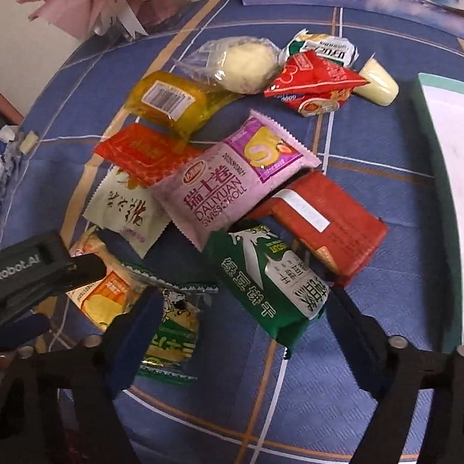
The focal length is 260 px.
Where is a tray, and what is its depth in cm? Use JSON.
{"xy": [441, 193], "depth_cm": 13.9}
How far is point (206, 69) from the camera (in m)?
0.17
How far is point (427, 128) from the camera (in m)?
0.15
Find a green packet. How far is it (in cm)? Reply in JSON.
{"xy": [271, 280], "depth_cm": 11.8}
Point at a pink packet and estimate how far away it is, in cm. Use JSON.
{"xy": [226, 185], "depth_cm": 15.3}
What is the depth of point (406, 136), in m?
0.17
